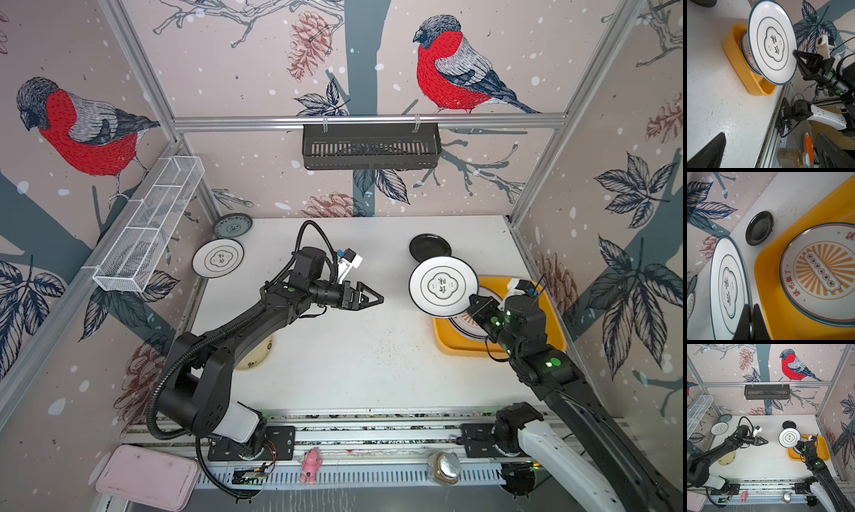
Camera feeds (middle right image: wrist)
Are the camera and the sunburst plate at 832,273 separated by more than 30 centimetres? Nope
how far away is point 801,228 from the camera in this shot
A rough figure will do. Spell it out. Twenty-five centimetres
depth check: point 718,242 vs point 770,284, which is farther Point 770,284
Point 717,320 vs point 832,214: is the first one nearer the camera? Yep
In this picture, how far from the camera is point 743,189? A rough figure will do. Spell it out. Forty-five centimetres
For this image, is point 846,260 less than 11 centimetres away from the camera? Nope
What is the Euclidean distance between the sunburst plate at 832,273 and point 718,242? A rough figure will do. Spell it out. Twenty-two centimetres
